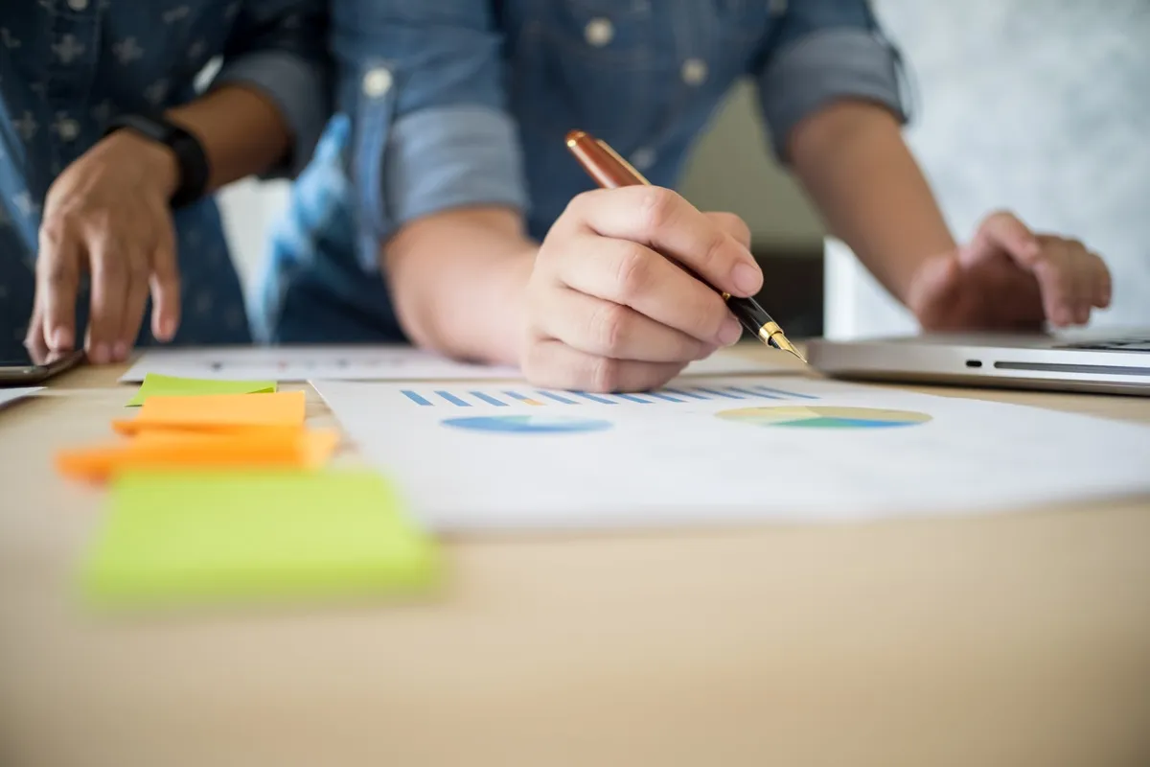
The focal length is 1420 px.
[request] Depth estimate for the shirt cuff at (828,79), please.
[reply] 931 mm or so.
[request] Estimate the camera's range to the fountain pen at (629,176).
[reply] The depth is 592 mm.
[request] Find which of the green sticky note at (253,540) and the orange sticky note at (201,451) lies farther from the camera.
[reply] The orange sticky note is deeper.
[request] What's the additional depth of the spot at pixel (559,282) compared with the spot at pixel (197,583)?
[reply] Around 251 mm, I think.
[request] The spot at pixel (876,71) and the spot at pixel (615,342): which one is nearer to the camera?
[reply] the spot at pixel (615,342)
